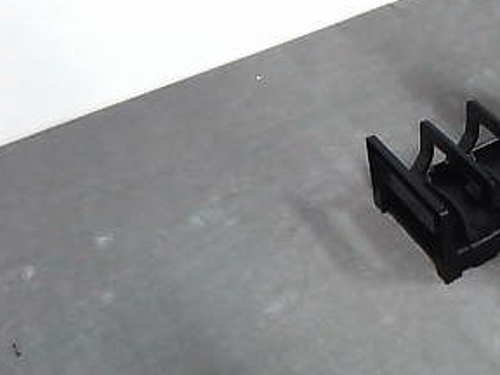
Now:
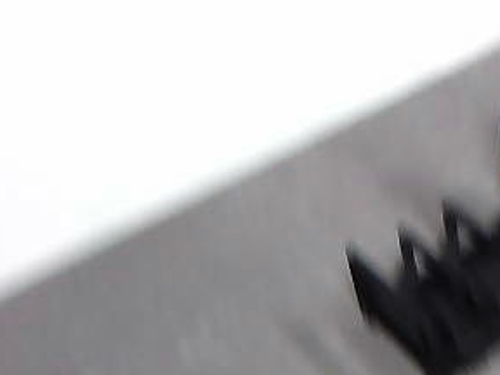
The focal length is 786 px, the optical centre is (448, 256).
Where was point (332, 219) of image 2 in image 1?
[350, 105]
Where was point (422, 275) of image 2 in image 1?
[440, 172]
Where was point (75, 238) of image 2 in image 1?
[88, 97]
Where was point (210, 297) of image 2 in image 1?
[223, 169]
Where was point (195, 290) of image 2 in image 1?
[207, 160]
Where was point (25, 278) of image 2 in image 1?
[34, 131]
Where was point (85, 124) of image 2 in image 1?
out of view
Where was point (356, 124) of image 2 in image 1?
[381, 12]
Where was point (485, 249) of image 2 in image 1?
out of view
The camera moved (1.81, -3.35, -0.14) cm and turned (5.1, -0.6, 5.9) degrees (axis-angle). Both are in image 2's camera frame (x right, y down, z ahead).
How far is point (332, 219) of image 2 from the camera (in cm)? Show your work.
In image 1: (350, 105)
Lens distortion: small
Without the rotation = (350, 105) rotated by (-5.1, 0.6, -5.9) degrees = (348, 187)
Parallax in y = 187 − 219 = -32 px
Pixels from centre = 187 − 256 = -69 px
Depth = (focal length × move down − pixels from centre × move ahead) ÷ parallax = (786 × (-3.35) − (-69) × (-0.14)) ÷ (-32) = (-2633.1 − 9.66) ÷ (-32) = -2642.76 ÷ (-32) = 82.6 cm
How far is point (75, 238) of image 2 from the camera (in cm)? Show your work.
In image 1: (88, 97)
Lens distortion: small
Without the rotation = (88, 97) rotated by (-5.1, 0.6, -5.9) degrees = (91, 206)
Parallax in y = 206 − 238 = -32 px
Pixels from centre = 206 − 256 = -50 px
Depth = (focal length × move down − pixels from centre × move ahead) ÷ parallax = (786 × (-3.35) − (-50) × (-0.14)) ÷ (-32) = (-2633.1 − 7) ÷ (-32) = -2640.1 ÷ (-32) = 82.5 cm
